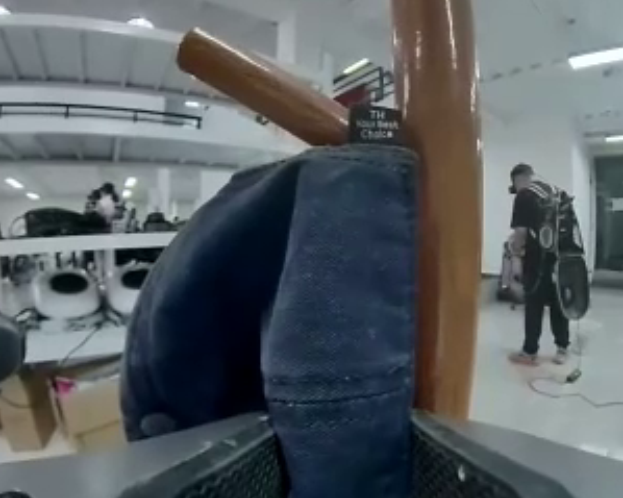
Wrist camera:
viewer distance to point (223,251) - 11 centimeters
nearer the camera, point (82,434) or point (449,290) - point (449,290)
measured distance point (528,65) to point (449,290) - 391 centimeters
